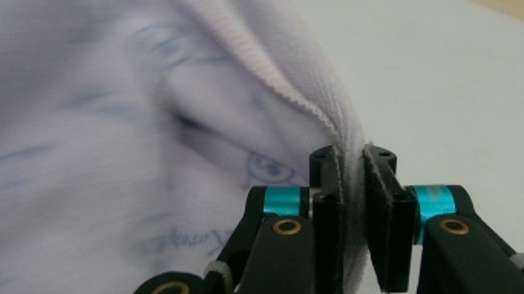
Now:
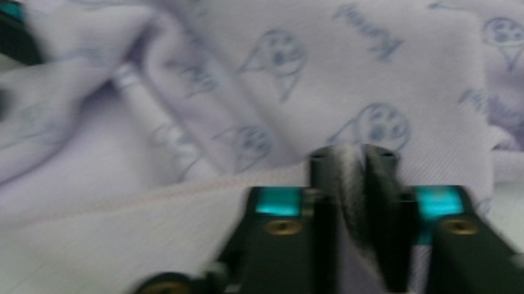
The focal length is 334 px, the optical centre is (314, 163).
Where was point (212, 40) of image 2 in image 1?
out of view
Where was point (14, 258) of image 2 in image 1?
out of view
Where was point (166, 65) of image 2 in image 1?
out of view
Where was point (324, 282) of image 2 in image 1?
on the gripper
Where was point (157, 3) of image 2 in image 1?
out of view
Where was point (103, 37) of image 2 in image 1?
out of view
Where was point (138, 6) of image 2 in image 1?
out of view
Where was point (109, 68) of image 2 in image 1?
out of view
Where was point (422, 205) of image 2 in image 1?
on the gripper
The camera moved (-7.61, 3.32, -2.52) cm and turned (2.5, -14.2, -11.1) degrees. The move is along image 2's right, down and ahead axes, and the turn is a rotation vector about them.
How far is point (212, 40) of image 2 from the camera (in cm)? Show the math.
Same point in image 1: out of view, so can't triangulate
Depth ≈ 14.9 cm
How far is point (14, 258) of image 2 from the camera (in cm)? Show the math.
Same point in image 1: out of view, so can't triangulate
Depth ≈ 12.7 cm
